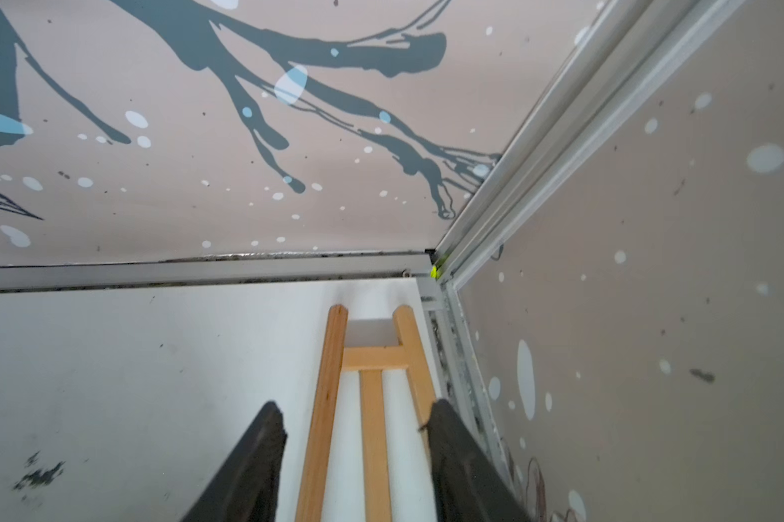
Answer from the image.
Determine how far the end effector tips are from the wooden easel. (Unit: millimeters) A rough figure will do. Digits only.
225
